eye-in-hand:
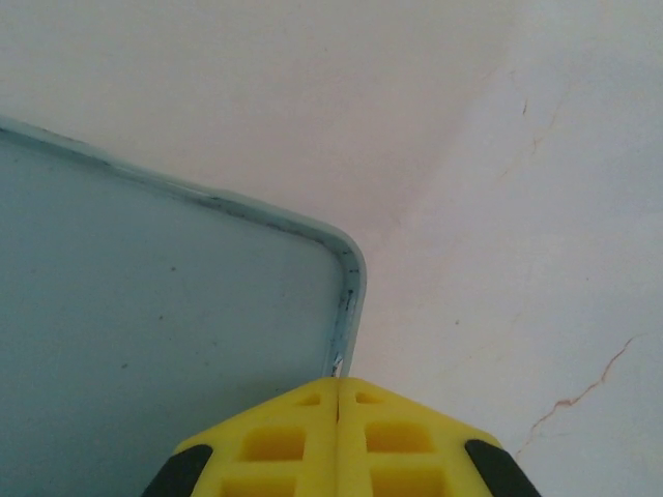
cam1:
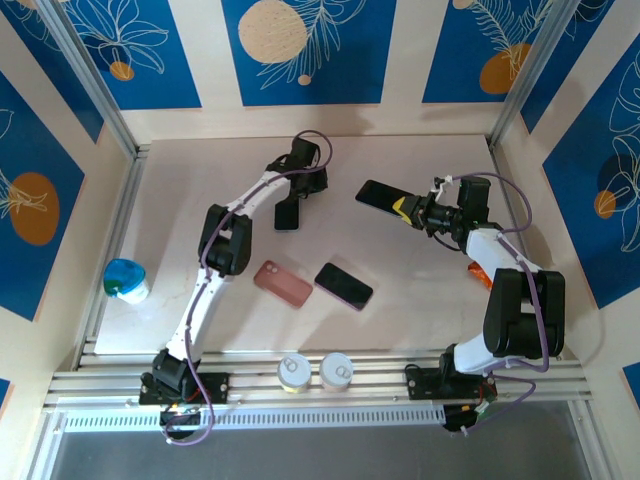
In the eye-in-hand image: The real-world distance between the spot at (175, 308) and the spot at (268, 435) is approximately 4 cm.
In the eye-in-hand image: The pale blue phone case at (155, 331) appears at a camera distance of 9 cm.
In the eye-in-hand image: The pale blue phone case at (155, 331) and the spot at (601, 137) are 18 cm apart.
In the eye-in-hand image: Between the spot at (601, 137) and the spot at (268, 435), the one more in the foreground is the spot at (268, 435).
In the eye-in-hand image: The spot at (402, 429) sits 7 cm from the camera.
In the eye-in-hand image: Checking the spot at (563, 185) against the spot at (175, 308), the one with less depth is the spot at (175, 308).
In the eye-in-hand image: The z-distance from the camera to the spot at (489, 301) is 13 cm.
